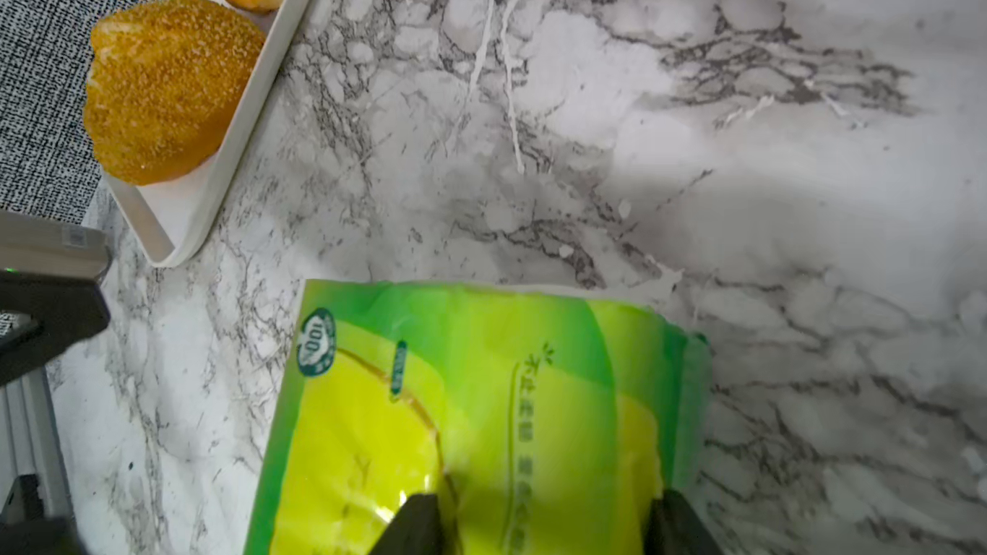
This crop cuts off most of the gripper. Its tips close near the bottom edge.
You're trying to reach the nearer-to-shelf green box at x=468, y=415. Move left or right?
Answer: Left.
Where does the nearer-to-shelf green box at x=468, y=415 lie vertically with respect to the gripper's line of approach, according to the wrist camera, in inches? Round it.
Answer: 1 inch up.
